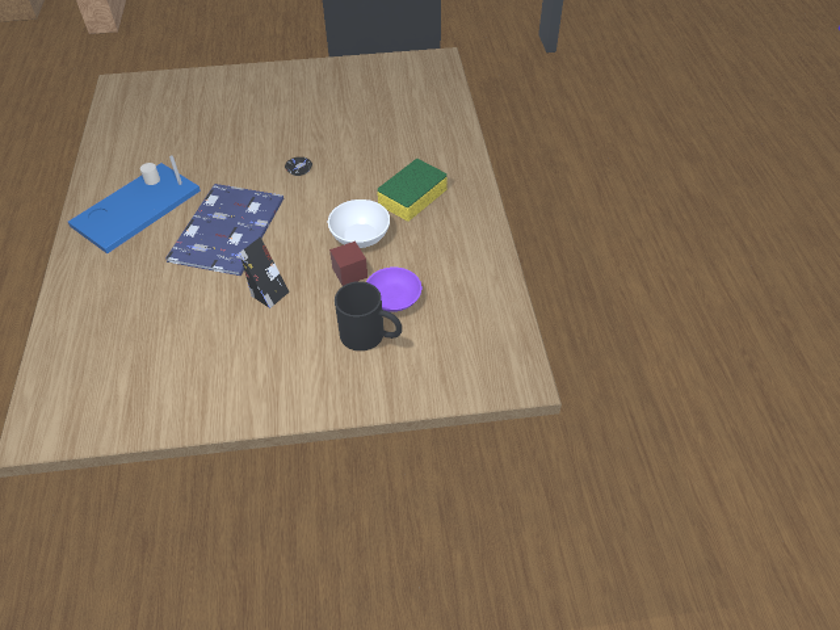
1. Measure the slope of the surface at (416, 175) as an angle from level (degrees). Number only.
0
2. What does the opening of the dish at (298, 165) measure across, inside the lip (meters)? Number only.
0.046
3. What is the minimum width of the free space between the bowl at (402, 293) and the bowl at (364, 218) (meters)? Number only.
0.059
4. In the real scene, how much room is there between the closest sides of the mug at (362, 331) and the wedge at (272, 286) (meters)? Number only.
0.118
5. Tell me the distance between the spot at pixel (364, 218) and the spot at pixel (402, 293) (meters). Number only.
0.189
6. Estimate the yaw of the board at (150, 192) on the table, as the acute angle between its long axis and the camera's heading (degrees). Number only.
40
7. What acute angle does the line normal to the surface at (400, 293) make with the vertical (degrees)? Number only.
2
